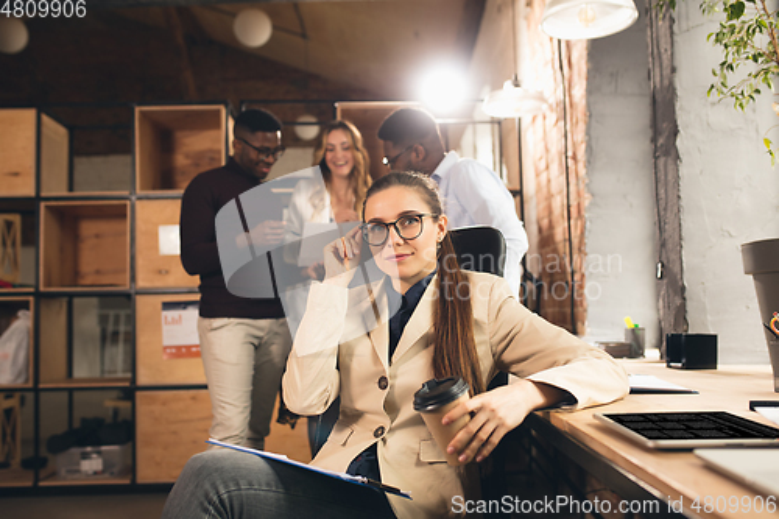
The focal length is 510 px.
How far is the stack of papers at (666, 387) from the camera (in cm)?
107.6
